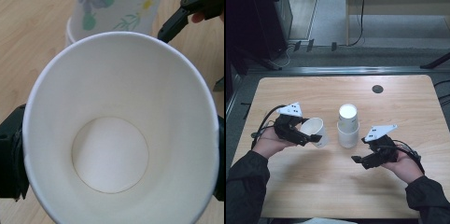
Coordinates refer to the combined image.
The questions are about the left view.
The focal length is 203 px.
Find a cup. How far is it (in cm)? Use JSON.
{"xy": [119, 126], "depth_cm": 12.6}
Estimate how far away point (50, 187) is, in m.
0.07
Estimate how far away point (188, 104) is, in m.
0.08
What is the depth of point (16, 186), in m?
0.07
